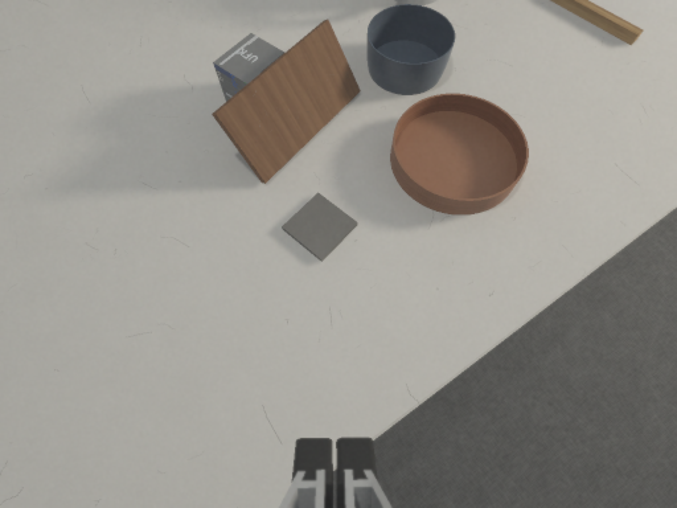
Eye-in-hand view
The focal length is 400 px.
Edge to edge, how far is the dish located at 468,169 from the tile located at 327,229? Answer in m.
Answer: 0.057 metres
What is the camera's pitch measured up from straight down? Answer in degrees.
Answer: 24 deg
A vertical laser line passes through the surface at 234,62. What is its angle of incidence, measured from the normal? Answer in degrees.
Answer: 0 deg
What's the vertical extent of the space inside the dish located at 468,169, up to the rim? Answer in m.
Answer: 0.021 metres
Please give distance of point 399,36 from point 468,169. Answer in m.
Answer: 0.186 metres
